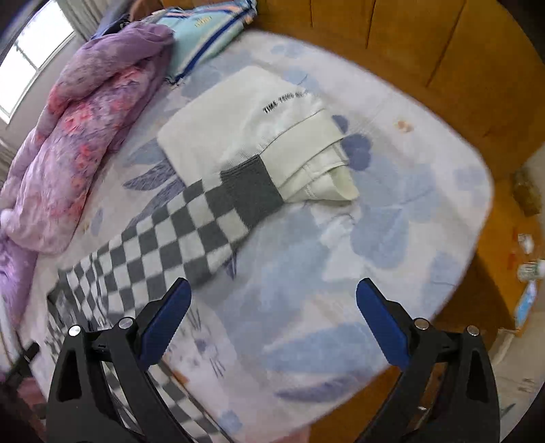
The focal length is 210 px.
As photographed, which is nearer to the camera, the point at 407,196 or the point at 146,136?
the point at 407,196

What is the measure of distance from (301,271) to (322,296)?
52mm

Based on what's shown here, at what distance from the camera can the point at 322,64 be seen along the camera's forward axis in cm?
40.9

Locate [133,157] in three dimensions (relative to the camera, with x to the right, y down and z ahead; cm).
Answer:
(-35.3, -16.6, 43.4)

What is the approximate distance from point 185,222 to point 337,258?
0.261m

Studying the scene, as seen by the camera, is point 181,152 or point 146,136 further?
point 146,136

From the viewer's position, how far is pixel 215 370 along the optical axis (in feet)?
0.970

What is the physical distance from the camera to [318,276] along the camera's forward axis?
315 millimetres

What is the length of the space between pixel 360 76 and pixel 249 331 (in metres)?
0.594

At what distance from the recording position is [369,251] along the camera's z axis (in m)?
0.312

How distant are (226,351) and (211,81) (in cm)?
61.2

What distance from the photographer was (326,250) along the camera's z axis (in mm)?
323

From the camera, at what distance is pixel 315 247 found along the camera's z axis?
1.069 ft

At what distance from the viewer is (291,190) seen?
32.0cm

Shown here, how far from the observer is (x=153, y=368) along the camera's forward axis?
0.289 metres

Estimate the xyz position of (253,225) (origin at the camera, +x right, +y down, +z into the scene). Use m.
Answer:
(-0.030, 0.004, 0.334)

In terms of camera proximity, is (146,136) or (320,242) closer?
(320,242)
